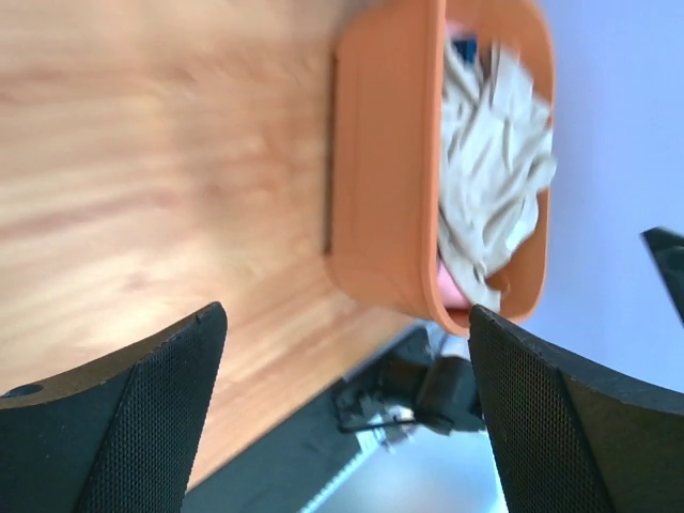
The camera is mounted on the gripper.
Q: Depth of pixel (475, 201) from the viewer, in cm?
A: Maybe 44.1 cm.
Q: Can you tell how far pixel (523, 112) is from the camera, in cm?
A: It's 47.7 cm away.
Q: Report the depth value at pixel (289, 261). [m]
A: Around 0.460 m.
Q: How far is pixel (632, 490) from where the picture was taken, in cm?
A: 6.5 cm or so.
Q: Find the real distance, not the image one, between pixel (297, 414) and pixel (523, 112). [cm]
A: roughly 43.2 cm
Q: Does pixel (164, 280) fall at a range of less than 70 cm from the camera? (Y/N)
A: Y.
